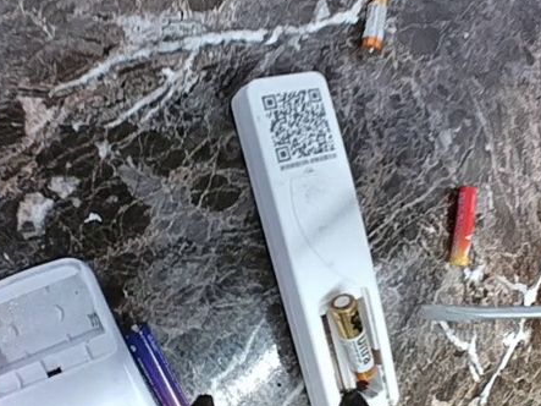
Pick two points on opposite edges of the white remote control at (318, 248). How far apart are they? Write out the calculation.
Physical size ≈ 3.8 cm
Edge pixels: (273, 261), (365, 236)
Size in the image = √((365 - 273)² + (261 - 236)²) = 95 px
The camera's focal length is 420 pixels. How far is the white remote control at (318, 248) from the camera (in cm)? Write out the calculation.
Depth = focal length · physical size / size in the image = 420 · 3.8 / 95 = 16.8 cm
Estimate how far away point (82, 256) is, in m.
0.14
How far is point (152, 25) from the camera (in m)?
0.16
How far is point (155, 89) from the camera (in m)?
0.16
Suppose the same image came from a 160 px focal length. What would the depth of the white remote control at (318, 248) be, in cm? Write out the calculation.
Depth = focal length · physical size / size in the image = 160 · 3.8 / 95 = 6.4 cm
